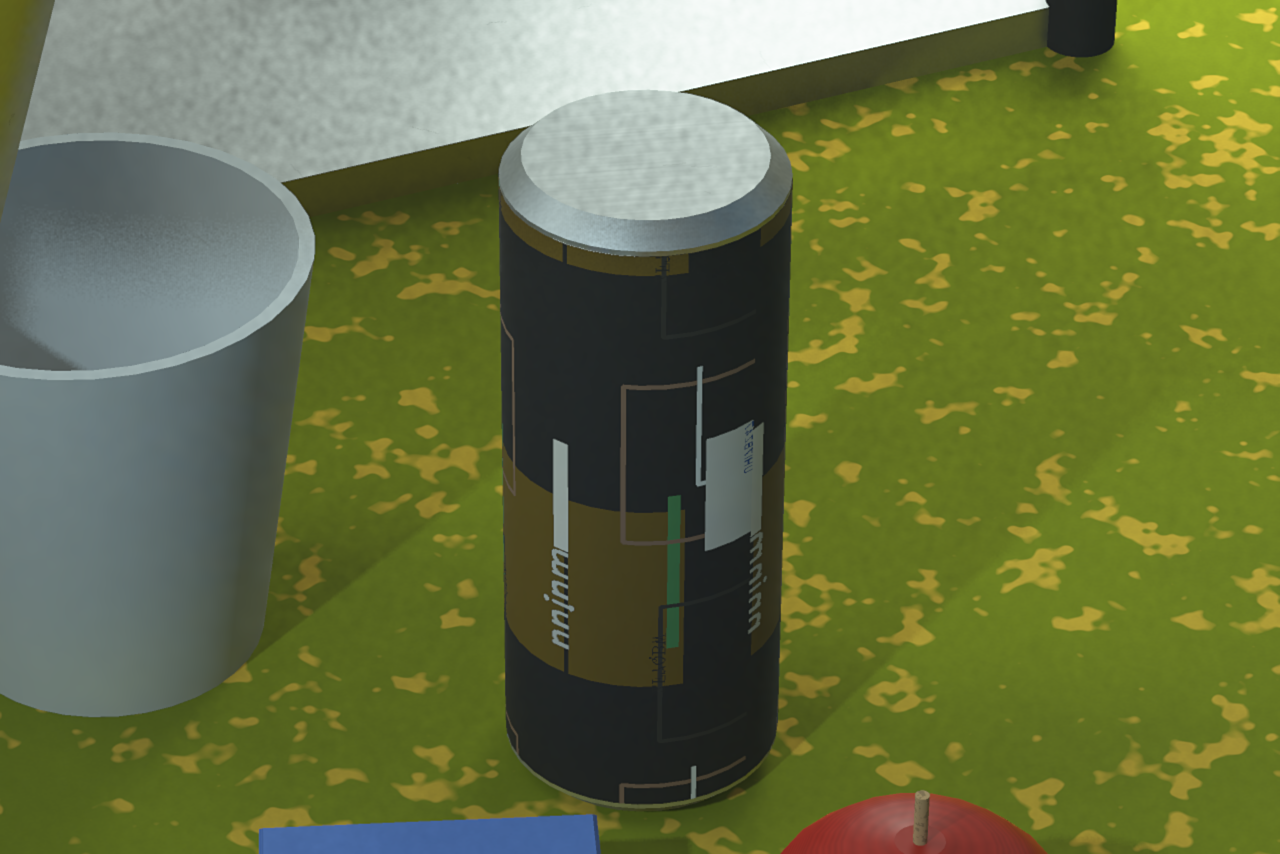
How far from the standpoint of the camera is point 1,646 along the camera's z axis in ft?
3.092

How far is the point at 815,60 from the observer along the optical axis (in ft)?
3.733

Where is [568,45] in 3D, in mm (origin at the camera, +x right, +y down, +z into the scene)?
(-17, -90, 1143)

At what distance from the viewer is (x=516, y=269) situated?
866 millimetres

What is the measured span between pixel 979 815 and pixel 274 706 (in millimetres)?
173

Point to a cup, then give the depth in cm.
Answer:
(150, 446), 90.2 cm

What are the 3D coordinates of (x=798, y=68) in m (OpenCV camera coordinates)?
(0.037, -0.085, 1.137)

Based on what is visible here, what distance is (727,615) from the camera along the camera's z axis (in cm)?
90.0

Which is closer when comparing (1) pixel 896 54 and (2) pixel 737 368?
(2) pixel 737 368

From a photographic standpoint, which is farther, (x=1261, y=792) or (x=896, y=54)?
(x=896, y=54)

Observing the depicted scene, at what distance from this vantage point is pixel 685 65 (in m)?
1.135

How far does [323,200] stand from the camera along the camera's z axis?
3.606 ft

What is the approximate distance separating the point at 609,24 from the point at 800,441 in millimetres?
164

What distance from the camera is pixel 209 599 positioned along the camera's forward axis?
0.938m

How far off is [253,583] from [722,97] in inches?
9.15

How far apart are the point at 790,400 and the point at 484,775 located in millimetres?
144

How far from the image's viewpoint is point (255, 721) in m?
0.947

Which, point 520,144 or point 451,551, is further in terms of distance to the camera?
point 451,551
